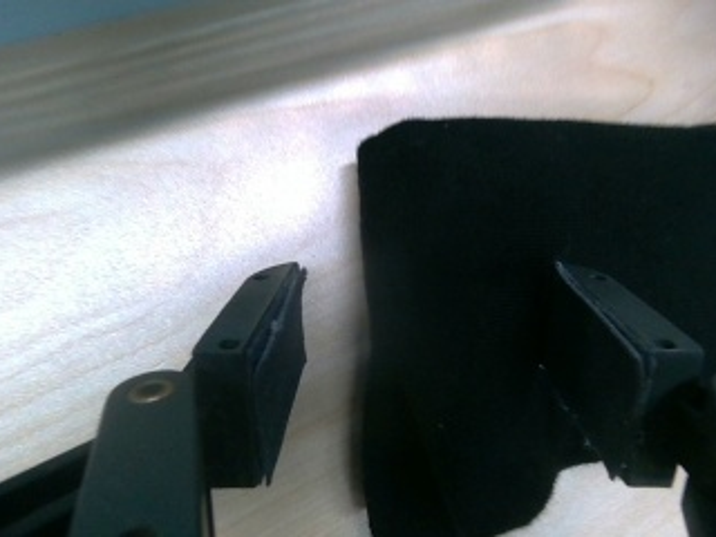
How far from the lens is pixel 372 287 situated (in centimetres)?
10.1

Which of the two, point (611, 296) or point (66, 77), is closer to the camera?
point (611, 296)

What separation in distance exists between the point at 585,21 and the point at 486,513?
0.14m

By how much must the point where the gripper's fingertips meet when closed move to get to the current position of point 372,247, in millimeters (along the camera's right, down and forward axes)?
(-11, -12, -12)

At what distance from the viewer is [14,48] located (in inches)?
4.09

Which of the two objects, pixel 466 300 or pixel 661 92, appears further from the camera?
pixel 661 92

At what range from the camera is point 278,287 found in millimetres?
87

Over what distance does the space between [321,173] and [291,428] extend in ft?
0.20

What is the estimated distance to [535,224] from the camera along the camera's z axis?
10.1 centimetres

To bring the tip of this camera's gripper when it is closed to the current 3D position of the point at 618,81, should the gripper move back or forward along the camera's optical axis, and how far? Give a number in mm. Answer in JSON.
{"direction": "forward", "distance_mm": 31}

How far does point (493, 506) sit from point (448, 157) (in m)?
0.07

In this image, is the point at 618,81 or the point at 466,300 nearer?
the point at 466,300

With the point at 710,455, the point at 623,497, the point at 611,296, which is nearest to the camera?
the point at 710,455

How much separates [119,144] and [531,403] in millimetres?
102

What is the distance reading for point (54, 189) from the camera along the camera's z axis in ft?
0.34

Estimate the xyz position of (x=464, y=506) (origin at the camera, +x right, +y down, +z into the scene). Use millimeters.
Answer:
(20, 44, 89)

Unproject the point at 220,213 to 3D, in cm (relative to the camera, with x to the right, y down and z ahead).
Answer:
(-3.1, -1.2, 11.2)

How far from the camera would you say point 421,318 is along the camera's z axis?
0.10 meters

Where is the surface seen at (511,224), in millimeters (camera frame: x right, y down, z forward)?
(32, -9, 99)

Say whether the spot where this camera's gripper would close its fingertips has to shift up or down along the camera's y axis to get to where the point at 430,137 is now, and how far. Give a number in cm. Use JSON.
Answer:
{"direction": "up", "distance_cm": 3.5}

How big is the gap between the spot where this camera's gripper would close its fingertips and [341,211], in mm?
28

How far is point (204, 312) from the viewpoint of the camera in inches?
4.29

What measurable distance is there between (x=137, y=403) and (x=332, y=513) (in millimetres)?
65

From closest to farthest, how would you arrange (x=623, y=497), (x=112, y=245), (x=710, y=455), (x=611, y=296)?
(x=710, y=455), (x=611, y=296), (x=112, y=245), (x=623, y=497)

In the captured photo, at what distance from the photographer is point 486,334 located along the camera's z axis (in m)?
0.10

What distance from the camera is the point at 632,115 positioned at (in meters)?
0.14

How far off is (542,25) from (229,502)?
5.92 inches
